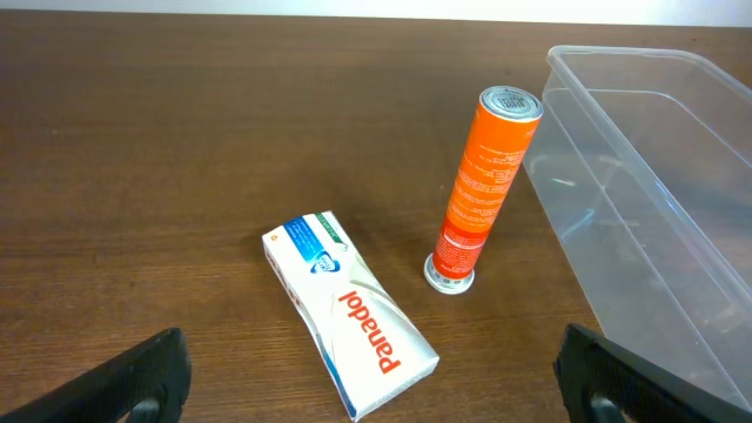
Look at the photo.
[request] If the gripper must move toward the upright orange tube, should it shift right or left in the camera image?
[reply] right
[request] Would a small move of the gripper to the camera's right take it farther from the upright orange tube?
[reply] no
